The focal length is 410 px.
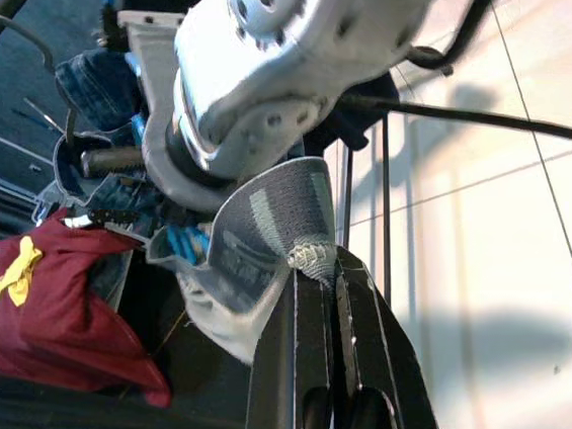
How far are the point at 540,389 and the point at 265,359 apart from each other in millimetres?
827

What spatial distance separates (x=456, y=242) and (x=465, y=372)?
0.922 feet

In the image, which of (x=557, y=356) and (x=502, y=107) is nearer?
(x=557, y=356)

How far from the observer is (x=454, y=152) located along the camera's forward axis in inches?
40.34

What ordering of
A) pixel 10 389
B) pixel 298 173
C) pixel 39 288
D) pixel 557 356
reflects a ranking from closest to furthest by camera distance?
pixel 298 173, pixel 10 389, pixel 557 356, pixel 39 288

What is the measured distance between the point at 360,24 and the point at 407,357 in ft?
0.343

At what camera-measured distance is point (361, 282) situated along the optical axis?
0.281ft

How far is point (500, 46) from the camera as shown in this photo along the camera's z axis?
1.072 metres

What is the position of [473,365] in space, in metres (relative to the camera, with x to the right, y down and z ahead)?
(0.367, 0.297, 0.789)

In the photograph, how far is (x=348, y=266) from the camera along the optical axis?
0.089m

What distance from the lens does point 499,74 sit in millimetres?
1034

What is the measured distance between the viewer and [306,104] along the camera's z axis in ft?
0.529

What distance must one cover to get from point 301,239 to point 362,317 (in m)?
0.025

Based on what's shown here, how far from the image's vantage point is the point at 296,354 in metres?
0.070

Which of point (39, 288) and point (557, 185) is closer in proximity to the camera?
point (557, 185)

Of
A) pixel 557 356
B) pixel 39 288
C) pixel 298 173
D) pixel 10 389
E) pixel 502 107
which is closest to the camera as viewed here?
pixel 298 173

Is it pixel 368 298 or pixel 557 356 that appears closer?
pixel 368 298

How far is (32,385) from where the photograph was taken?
320 millimetres

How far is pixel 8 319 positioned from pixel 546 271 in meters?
1.503

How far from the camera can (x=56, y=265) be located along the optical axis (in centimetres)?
132.4

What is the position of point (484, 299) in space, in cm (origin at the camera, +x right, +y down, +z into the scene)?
(40.8, 17.6, 82.7)

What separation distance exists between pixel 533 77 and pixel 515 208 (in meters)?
0.355

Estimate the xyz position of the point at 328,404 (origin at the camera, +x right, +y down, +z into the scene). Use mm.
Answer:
(7, 30, 65)
